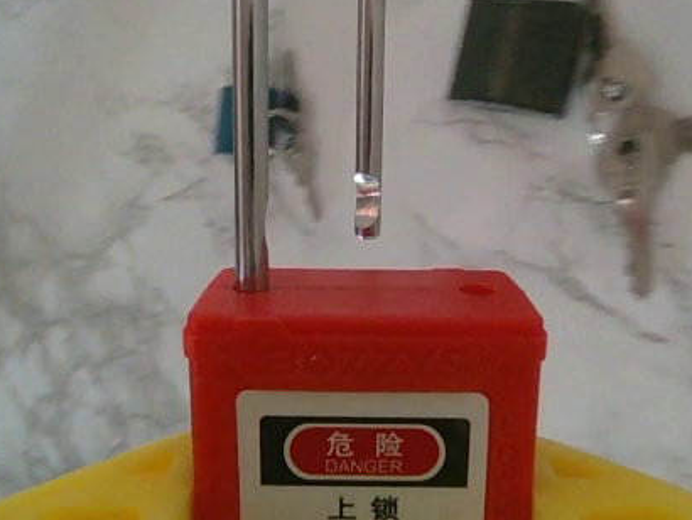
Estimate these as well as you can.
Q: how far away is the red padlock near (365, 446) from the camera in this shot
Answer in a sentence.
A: From where the picture was taken, the red padlock near (365, 446) is about 7.2 cm away.
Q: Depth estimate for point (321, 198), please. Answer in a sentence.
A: The depth of point (321, 198) is 21.8 cm.
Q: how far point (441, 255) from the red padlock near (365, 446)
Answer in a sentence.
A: The 3D distance between point (441, 255) and the red padlock near (365, 446) comes to 12.3 cm.
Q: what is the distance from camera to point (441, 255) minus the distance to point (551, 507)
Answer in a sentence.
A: From the camera, point (441, 255) is more distant than point (551, 507) by 12.0 cm.
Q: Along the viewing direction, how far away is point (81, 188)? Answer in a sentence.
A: Point (81, 188) appears at a camera distance of 30.8 cm.
